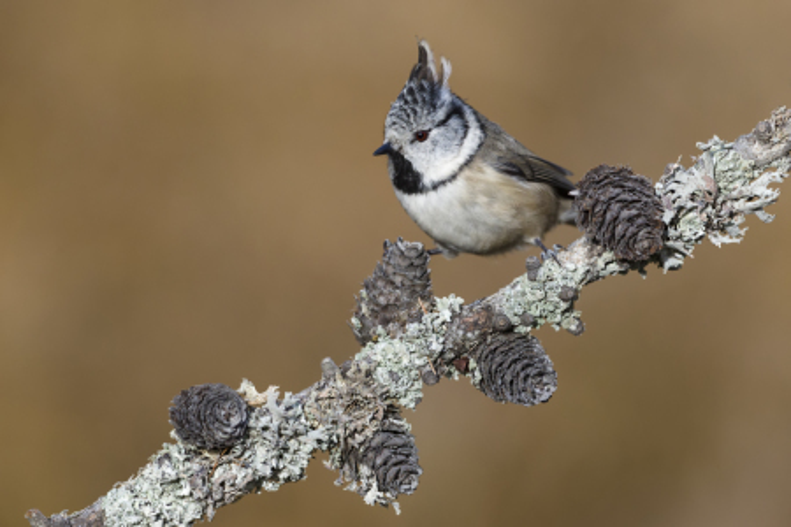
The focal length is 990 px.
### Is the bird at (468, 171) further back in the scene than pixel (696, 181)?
yes

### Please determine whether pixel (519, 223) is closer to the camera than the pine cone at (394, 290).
no

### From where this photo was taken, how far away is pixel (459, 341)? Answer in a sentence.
In camera coordinates, pixel (459, 341) has a depth of 25.7 cm.

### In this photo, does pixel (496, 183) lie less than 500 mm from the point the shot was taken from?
yes

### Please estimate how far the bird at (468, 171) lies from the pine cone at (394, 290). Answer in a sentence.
The pine cone at (394, 290) lies at a distance from the bird at (468, 171) of about 9.2 cm.

